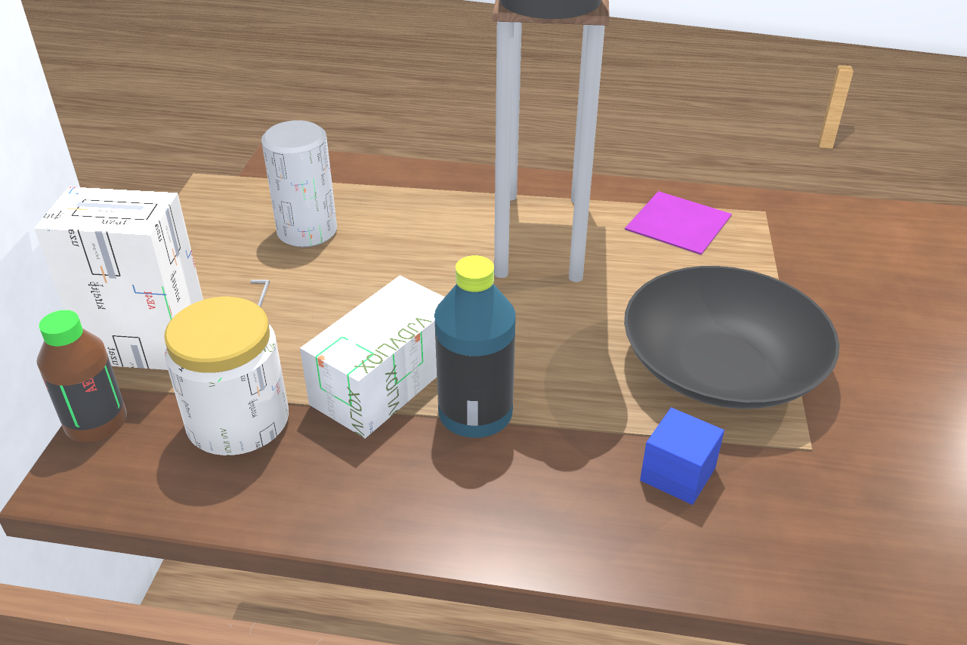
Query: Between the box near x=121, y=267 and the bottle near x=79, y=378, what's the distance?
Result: 10.1 cm.
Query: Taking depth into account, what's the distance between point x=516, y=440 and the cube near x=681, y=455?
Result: 14.7 cm.
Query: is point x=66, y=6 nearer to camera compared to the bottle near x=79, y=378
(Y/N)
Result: N.
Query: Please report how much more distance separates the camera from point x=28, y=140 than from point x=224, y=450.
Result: 40.2 cm.
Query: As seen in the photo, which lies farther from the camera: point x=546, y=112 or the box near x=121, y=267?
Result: Point x=546, y=112.
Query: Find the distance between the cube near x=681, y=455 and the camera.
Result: 73.3 cm.
